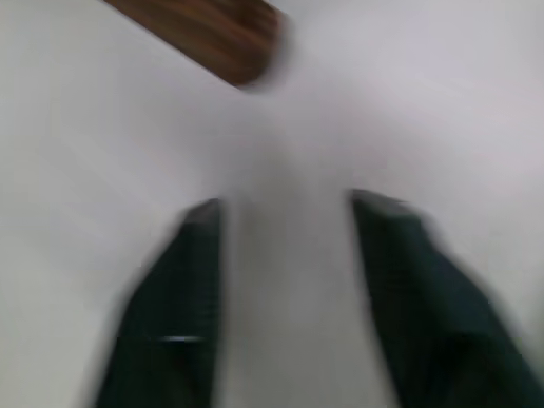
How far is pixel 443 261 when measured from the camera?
0.233 feet

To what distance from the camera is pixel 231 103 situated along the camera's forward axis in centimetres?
13.9

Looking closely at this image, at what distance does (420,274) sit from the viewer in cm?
6.8

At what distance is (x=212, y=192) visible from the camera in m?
0.118

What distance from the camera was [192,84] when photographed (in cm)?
14.1

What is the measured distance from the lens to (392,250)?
7.5cm

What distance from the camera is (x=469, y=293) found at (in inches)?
2.65

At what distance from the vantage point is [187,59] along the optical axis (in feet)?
0.476

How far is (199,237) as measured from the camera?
7.7 centimetres
